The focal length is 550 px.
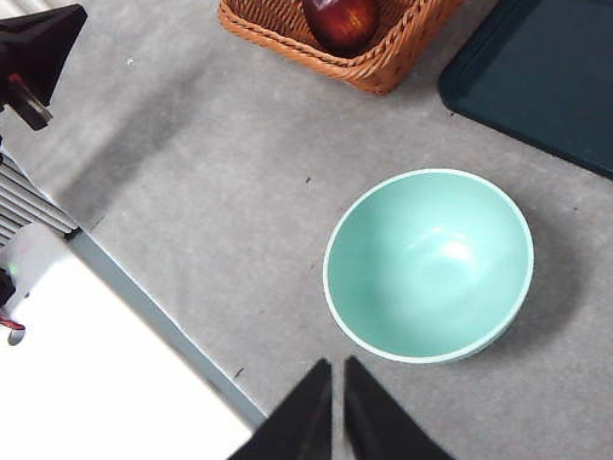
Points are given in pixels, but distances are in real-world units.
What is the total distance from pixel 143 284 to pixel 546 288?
0.311 m

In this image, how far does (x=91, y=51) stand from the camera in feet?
2.156

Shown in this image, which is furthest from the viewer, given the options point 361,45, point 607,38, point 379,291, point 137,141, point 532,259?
point 137,141

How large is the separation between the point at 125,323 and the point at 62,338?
2.53 inches

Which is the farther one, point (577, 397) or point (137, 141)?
point (137, 141)

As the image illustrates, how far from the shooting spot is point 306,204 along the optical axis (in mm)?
430

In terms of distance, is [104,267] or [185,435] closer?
[185,435]

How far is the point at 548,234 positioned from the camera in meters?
0.340

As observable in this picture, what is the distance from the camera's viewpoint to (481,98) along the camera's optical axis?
1.318ft

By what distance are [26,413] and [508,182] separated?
1.364 ft

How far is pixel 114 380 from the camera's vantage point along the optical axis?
0.432 meters

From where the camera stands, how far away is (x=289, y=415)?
9.3 cm

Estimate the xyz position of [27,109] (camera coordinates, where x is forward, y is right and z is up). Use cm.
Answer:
(42.9, -21.0, 9.0)

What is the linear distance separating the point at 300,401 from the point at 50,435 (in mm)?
409

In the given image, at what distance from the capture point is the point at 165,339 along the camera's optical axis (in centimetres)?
43.3

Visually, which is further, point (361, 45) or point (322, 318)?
point (361, 45)

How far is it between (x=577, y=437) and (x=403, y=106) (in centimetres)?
26.5

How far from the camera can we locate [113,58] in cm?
63.2

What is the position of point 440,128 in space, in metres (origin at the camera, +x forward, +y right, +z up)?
(0.410, 0.101, 0.077)

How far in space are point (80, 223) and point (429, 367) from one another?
1.170 ft

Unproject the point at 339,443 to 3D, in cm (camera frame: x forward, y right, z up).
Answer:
(33.7, 2.0, -13.3)

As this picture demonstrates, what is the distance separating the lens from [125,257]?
48.3 centimetres

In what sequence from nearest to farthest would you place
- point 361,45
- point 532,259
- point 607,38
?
point 532,259
point 607,38
point 361,45
